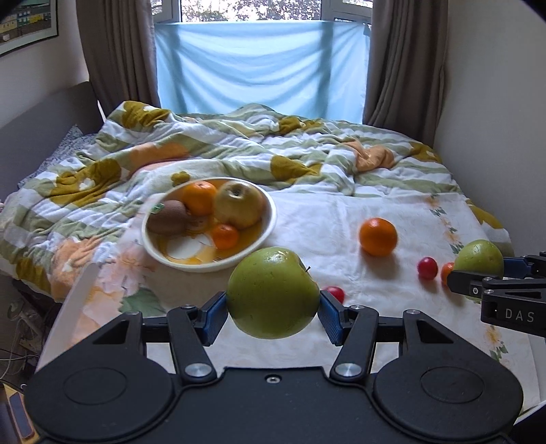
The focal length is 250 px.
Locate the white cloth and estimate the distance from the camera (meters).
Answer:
(324, 219), 0.391 meters

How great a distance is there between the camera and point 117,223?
2.176ft

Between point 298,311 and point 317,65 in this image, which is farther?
point 317,65

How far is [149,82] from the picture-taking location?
1.149 meters

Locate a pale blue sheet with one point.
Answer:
[259, 65]

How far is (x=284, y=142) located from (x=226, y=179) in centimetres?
69.9

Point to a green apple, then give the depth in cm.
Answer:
(273, 292), 11.9 cm

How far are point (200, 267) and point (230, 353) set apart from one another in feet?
0.332

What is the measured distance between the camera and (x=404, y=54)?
37.20 inches

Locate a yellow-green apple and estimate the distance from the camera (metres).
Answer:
(239,208), 0.334 metres

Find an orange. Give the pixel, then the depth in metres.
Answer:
(200,196), 0.361 metres

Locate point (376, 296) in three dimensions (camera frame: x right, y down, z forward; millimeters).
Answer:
(128, 71, 290)

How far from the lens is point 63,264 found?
0.550 metres

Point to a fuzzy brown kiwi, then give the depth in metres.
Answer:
[167,219], 0.329 metres

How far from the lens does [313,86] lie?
131.5 cm

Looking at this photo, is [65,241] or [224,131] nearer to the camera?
[65,241]

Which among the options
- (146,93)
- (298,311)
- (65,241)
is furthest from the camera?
(146,93)

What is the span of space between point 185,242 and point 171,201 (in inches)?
2.49

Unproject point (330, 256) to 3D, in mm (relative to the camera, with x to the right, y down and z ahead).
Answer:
(78, 24, 339)

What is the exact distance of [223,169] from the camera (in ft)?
2.591

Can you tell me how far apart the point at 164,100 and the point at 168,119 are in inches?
24.56

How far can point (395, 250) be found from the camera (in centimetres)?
34.4

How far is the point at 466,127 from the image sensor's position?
85.7cm
